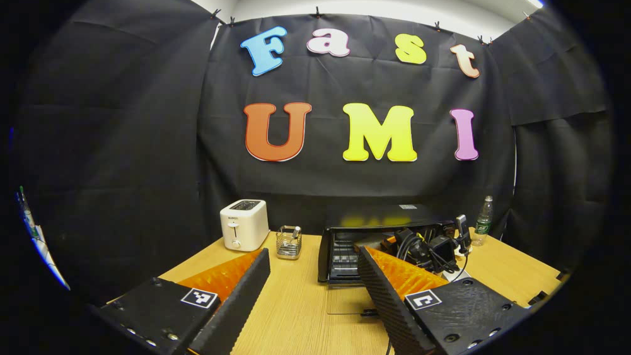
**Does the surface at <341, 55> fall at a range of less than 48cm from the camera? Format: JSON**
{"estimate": false}

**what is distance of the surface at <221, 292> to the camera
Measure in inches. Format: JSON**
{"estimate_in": 3.3}

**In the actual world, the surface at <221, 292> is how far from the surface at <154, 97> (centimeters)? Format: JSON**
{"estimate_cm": 85.6}

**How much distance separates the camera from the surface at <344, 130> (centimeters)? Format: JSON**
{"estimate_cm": 82.8}

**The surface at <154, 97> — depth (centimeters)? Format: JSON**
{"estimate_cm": 54.2}

